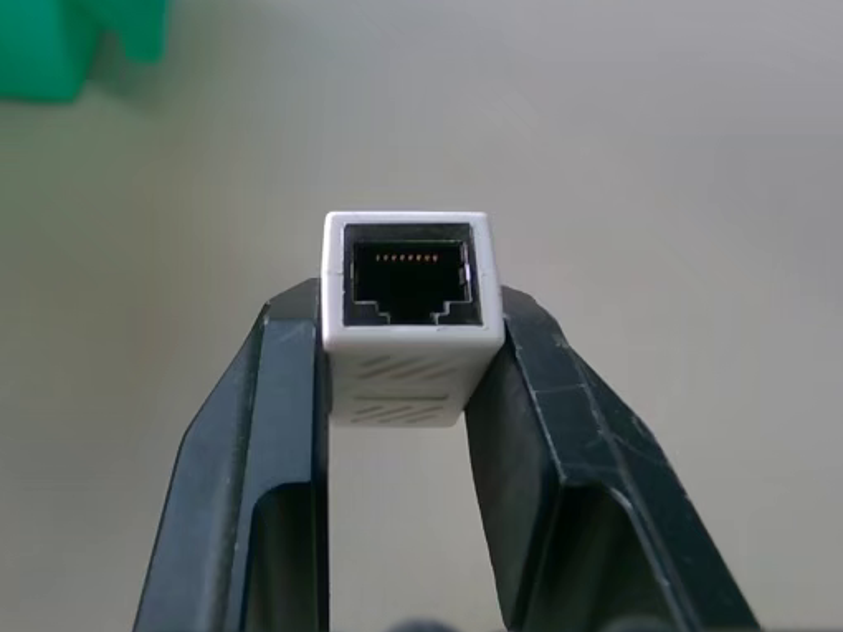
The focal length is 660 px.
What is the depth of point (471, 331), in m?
0.075
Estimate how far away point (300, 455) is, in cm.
6.2
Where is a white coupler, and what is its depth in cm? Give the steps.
Pixel: (407, 305)
Edges: (321, 319), (501, 319)
Size in the image = 501 - 321 = 180 px
Real size ~ 2.1 cm
Depth = focal length * real size / size in the image = 660 * 2.1 / 180 = 7.7 cm
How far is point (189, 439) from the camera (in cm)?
6.4
